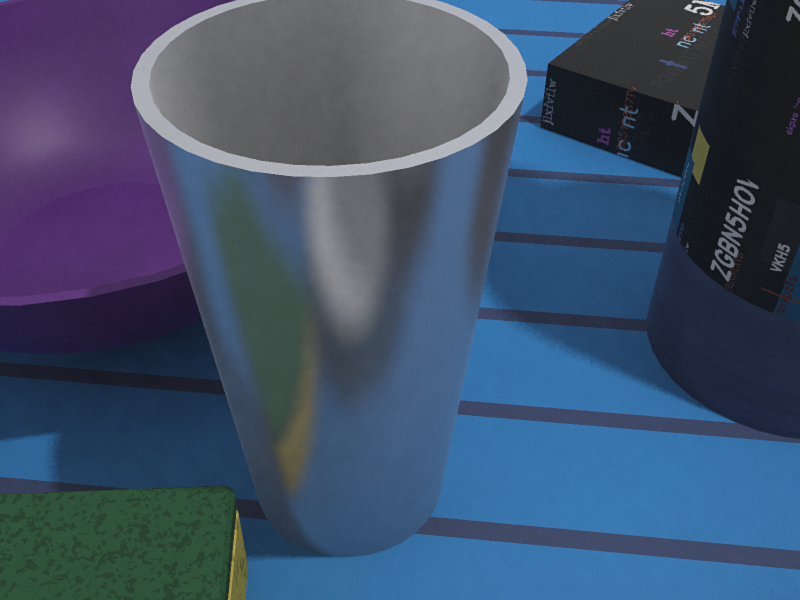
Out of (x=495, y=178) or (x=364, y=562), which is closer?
(x=495, y=178)

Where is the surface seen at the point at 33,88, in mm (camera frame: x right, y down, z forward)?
(-131, -76, 327)

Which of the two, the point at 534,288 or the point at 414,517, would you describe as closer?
the point at 414,517

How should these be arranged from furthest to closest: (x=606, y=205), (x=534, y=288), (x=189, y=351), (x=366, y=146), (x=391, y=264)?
(x=606, y=205)
(x=534, y=288)
(x=189, y=351)
(x=366, y=146)
(x=391, y=264)

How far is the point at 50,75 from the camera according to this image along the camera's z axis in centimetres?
33.0

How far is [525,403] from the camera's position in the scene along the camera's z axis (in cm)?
25.5

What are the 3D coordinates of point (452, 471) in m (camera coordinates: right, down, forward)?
(0.014, 0.044, 0.237)

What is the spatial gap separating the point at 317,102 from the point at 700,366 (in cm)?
12.8

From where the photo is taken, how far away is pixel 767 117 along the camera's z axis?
0.660 feet

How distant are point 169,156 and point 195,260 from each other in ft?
0.077

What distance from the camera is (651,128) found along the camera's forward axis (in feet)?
1.098

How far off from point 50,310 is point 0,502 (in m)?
0.043

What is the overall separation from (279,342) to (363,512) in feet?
0.192

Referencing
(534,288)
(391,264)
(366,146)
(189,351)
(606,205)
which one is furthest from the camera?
(606,205)

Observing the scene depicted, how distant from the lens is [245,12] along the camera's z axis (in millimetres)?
179

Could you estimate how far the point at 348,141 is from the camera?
20.2 cm

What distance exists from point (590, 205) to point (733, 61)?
0.120 m

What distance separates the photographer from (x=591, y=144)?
35.4cm

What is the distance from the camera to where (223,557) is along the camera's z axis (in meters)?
0.182

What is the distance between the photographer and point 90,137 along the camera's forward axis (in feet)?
1.092

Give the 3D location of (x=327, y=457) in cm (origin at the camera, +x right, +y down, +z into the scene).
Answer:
(-1.5, 3.2, 18.7)

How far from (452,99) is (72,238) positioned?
16.8 cm
